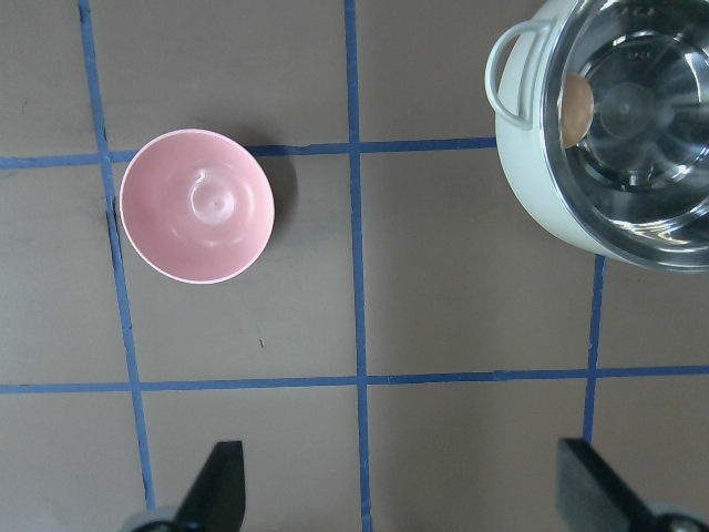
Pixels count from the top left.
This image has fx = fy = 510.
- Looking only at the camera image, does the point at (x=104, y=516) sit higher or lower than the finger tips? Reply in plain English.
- The point at (x=104, y=516) is lower in the camera image.
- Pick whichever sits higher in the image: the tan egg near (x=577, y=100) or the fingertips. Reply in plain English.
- In the image, the tan egg near (x=577, y=100) appears higher than the fingertips.
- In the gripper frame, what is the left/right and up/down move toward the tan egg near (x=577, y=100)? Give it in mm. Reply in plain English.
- In the end effector's frame, pointing the fingers straight at the tan egg near (x=577, y=100) calls for a shift of 163 mm to the right and 164 mm up.
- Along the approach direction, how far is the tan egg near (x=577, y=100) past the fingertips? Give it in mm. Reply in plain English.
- The axial distance from the jaws to the tan egg near (x=577, y=100) is 265 mm.
